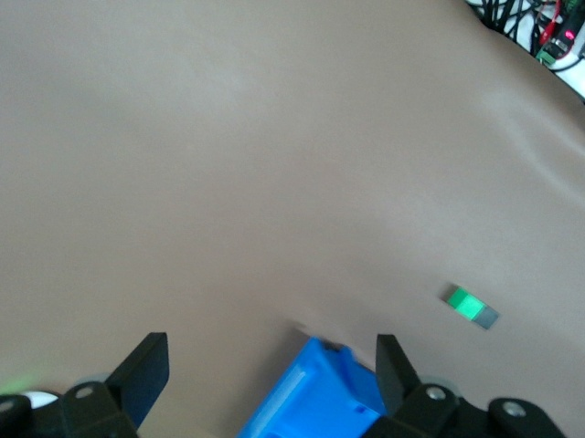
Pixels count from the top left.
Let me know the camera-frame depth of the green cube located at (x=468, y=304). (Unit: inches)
I'd estimate 23.2in.
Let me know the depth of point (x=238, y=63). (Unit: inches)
I'd estimate 20.6in.
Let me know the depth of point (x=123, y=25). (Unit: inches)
I'd estimate 20.3in.
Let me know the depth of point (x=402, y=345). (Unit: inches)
I'd estimate 24.0in.
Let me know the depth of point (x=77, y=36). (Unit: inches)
I'd estimate 20.4in.
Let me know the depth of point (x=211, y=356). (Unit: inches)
I'd estimate 24.4in.
